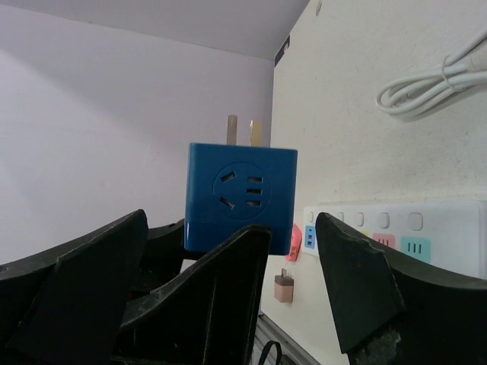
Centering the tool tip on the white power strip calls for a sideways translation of 0.169 meters right.
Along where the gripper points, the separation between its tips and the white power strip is 0.041 meters.
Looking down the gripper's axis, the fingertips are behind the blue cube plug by 0.019 meters.
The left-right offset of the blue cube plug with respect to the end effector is 0.005 meters right.
